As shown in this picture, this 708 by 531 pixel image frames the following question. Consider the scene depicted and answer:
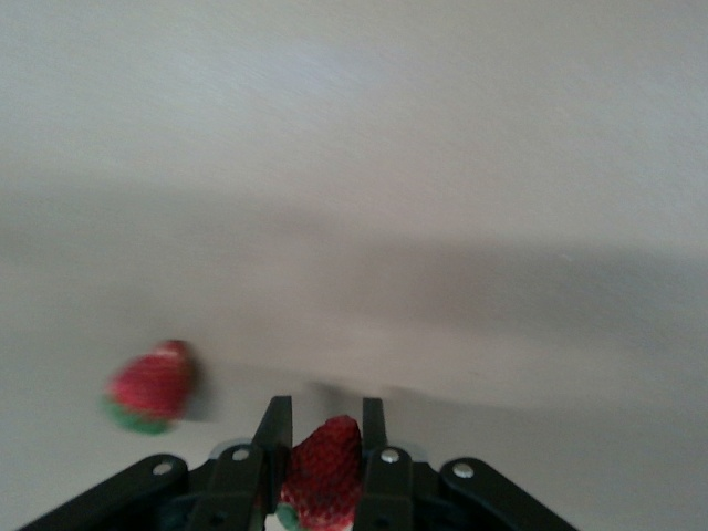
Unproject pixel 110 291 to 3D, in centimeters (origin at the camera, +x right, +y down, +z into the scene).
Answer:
(-10.7, 1.1, 18.4)

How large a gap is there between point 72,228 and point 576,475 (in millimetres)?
233

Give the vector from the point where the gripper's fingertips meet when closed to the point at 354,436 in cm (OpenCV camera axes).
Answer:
(1.0, 0.0, -1.3)

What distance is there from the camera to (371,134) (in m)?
0.15

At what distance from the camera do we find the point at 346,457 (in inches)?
5.67

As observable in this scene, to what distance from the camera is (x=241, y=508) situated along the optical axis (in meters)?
0.09

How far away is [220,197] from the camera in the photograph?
168 millimetres

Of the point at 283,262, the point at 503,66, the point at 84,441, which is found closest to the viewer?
the point at 503,66

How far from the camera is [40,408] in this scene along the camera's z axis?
203 mm

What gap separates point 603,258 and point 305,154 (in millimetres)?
115

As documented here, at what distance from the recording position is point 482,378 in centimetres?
16.9

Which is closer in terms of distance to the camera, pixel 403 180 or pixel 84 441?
pixel 403 180

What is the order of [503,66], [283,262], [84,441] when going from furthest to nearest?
[84,441] → [283,262] → [503,66]

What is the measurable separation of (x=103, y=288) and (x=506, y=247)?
168 mm

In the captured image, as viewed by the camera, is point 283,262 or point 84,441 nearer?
point 283,262

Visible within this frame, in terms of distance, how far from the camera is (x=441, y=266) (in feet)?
0.53

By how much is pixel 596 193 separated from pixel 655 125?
0.091ft

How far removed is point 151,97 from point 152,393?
0.376 ft

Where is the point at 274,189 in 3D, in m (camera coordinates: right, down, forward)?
(-0.031, -0.030, 0.165)

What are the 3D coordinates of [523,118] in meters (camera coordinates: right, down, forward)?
(0.058, -0.051, 0.147)

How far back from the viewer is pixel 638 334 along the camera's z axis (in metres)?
0.16

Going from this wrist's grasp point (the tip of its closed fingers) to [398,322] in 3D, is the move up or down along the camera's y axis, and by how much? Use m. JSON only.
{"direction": "up", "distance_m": 0.038}

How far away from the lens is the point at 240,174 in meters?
0.17

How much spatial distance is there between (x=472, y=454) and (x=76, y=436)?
18.4 cm

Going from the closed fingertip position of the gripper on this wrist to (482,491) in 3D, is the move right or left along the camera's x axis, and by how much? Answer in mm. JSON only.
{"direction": "right", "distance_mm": 41}

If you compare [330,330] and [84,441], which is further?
[84,441]

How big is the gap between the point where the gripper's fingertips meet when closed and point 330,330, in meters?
0.04
